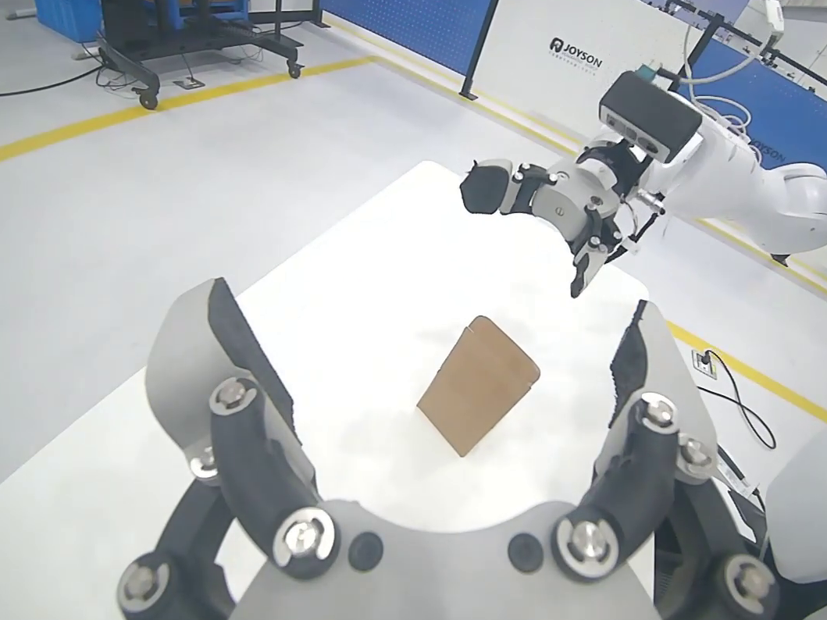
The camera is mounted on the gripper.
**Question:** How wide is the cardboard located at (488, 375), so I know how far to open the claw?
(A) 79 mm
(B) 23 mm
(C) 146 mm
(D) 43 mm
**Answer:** A

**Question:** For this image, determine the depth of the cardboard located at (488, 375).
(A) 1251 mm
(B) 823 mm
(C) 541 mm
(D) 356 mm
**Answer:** D

